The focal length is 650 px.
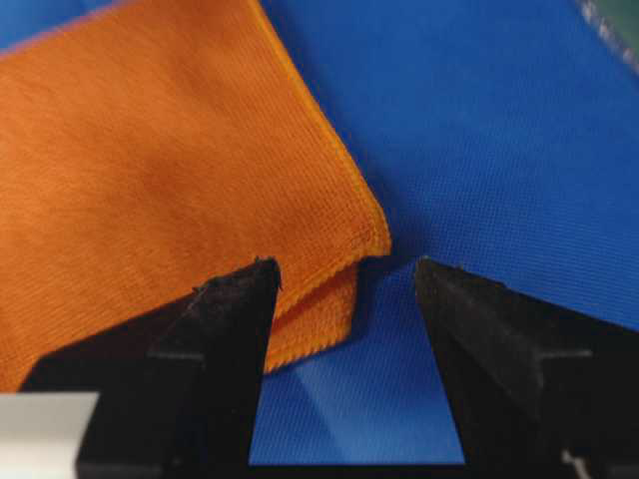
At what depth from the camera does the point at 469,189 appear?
22.8 cm

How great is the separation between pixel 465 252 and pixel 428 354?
0.038 meters

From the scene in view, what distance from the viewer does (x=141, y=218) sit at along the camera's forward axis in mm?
222

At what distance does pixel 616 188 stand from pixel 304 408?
132 millimetres

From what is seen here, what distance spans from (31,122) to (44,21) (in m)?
0.049

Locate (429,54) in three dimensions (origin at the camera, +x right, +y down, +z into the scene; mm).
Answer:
(43, -73, 244)

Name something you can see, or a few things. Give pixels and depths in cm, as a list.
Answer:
- towel (151, 170): 22.7 cm

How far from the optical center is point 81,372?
8.5 centimetres

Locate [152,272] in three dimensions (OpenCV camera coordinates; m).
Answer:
(-0.054, 0.008, 0.216)

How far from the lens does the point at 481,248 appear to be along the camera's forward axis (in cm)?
22.2

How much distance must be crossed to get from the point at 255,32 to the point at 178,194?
0.223 feet

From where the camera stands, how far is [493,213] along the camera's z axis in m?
0.225

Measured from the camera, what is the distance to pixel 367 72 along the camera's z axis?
0.797 ft

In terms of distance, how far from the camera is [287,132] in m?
0.228

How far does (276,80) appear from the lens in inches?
9.24
